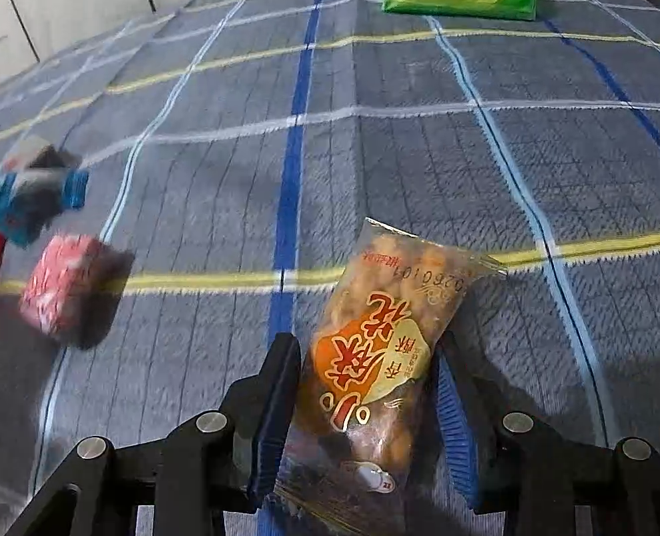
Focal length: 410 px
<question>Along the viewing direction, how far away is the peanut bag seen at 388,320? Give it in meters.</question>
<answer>0.116 m.</answer>
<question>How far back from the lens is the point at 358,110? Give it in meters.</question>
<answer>0.219 m.</answer>
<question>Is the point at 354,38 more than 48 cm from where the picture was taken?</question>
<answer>Nope.</answer>
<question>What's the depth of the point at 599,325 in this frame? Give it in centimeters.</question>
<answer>12.1 cm.</answer>
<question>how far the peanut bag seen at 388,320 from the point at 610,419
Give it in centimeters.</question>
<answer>8.0 cm.</answer>
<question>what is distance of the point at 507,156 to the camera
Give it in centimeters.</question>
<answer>17.8 cm.</answer>
